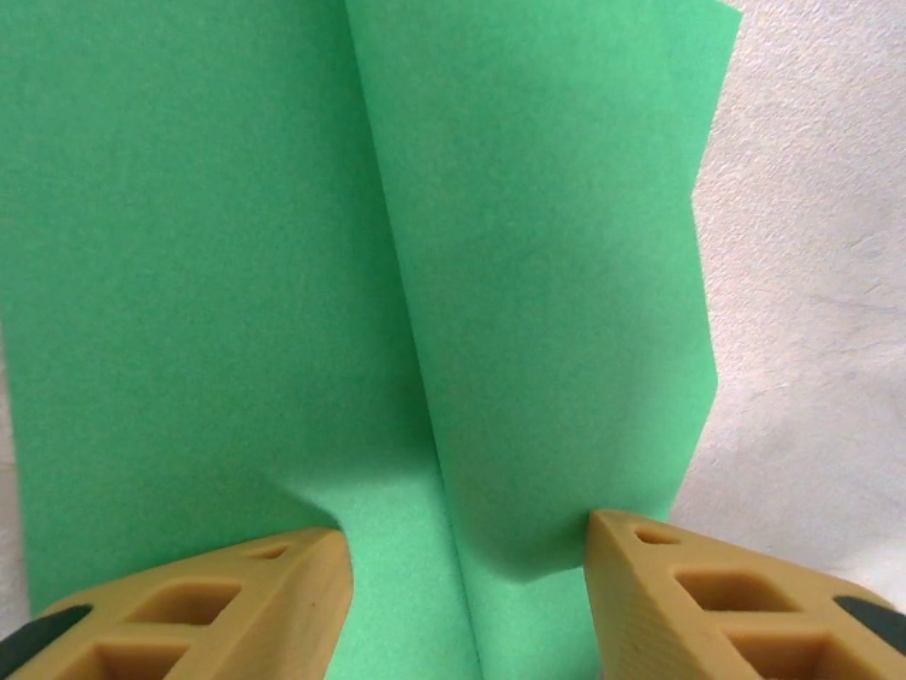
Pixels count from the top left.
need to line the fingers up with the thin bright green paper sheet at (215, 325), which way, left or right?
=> Left.
